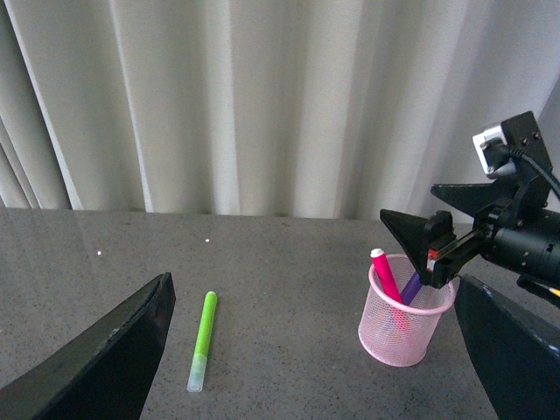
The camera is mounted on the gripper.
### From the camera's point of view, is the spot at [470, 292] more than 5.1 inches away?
no

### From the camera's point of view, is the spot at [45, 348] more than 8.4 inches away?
yes

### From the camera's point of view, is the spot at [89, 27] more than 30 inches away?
no

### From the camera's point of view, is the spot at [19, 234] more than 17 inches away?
yes

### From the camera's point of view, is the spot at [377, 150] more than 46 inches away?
no

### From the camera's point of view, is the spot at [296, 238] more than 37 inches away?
no

